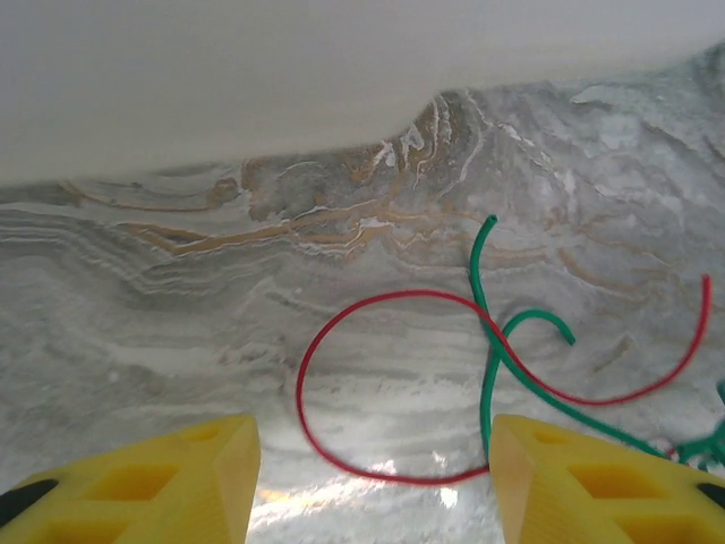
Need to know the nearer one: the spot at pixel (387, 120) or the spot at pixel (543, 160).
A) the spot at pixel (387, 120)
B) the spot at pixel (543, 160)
A
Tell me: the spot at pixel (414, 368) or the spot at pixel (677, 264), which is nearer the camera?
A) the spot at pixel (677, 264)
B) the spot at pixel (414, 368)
B
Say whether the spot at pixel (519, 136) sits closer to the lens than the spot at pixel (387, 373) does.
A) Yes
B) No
B
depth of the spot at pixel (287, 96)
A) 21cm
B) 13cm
B
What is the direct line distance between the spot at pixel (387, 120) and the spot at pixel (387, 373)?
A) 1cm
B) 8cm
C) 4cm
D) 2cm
B
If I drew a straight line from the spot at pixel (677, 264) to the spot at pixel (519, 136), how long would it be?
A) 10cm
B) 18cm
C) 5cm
A
